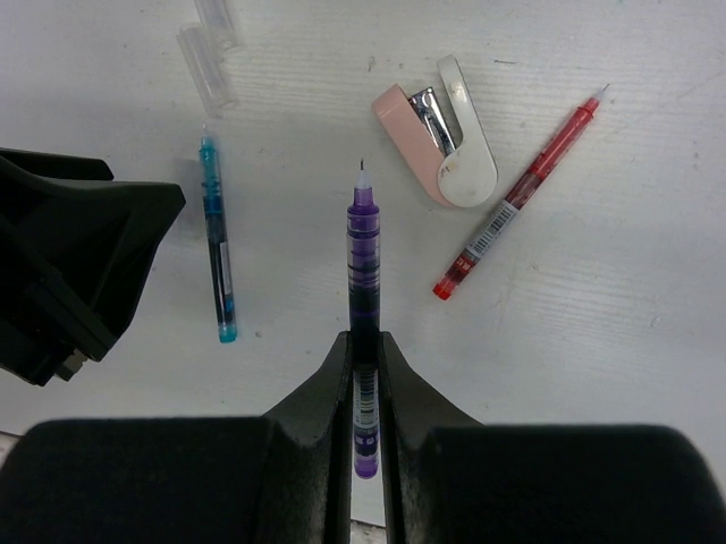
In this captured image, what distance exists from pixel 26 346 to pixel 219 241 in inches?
4.65

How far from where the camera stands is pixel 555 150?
0.205m

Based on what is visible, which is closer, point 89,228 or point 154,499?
point 154,499

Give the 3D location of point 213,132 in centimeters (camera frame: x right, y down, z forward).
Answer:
(-8.6, -8.0, 24.1)

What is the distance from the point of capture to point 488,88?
0.210m

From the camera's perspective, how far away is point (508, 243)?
0.225 metres

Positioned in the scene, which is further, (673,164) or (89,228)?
(673,164)

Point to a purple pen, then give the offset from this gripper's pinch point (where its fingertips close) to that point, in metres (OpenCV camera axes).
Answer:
[363,244], offset (-0.001, -0.027, -0.026)

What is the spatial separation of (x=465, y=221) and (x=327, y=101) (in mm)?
93

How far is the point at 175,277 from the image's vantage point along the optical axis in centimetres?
26.6

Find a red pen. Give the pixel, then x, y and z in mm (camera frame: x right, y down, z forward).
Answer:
(522, 187), at (71, -43, 211)

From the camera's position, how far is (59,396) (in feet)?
1.004

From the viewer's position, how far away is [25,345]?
0.465 ft

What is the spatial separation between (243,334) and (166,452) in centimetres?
24.3

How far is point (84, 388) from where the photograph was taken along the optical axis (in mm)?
300

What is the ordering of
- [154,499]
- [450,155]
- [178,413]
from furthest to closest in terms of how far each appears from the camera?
1. [178,413]
2. [450,155]
3. [154,499]

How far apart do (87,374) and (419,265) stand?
23.5 centimetres

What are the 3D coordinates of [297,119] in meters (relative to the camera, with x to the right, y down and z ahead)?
(-0.038, -0.083, 0.230)

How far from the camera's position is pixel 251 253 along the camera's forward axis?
9.95 inches

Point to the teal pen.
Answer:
(216, 238)
